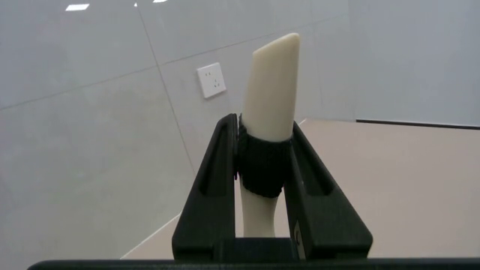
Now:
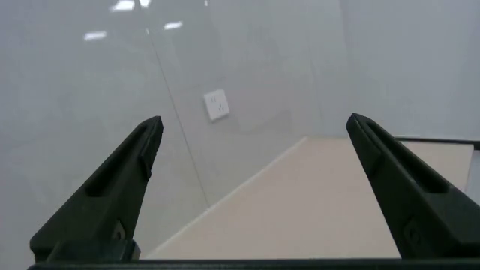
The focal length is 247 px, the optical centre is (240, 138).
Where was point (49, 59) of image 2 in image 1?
out of view
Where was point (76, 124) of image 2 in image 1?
[39, 98]
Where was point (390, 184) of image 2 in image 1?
on the gripper
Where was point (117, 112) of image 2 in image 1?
[92, 85]
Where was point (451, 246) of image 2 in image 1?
on the gripper
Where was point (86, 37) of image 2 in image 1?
out of view
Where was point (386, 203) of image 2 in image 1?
on the gripper
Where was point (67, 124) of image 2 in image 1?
[27, 97]
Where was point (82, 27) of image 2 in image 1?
out of view
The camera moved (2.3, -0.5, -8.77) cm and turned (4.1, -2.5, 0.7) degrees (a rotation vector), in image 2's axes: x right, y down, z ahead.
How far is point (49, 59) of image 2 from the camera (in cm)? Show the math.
Same point in image 1: out of view, so can't triangulate
Depth: about 49.6 cm
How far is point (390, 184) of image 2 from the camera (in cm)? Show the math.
Same point in image 1: it moves with the camera, so can't triangulate
Depth: about 9.3 cm
